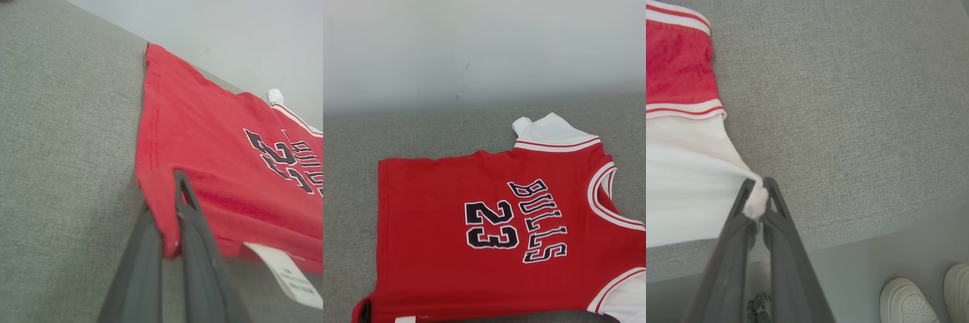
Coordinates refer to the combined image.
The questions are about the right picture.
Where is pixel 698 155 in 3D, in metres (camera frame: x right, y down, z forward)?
(-0.073, -0.005, 0.138)

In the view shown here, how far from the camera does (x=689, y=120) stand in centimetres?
15.1

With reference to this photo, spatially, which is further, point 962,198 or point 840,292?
point 840,292

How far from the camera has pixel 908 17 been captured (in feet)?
0.805

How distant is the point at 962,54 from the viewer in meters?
0.256

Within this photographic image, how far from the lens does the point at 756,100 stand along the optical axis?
18.7 centimetres

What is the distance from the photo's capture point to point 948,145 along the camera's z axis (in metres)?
0.232

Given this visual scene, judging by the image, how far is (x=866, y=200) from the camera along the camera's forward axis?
208mm

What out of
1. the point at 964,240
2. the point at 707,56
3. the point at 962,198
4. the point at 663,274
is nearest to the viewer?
the point at 663,274

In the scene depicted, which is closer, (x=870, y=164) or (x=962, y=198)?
(x=870, y=164)

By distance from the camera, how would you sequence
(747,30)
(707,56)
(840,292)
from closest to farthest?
(707,56)
(747,30)
(840,292)

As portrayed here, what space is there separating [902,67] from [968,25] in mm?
105

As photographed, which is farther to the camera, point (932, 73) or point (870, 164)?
point (932, 73)

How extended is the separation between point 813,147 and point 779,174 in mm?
38

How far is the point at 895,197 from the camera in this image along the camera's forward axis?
21.6 centimetres

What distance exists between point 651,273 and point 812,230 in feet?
0.446

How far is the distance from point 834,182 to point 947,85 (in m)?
0.148

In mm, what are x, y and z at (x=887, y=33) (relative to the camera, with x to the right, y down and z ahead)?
(74, -122, 233)

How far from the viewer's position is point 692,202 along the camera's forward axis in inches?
5.67

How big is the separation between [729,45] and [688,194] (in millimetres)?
134

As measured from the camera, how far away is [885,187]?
21.3cm

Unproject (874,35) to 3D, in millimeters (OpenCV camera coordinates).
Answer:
(62, -118, 229)

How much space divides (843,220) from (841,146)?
0.066 m
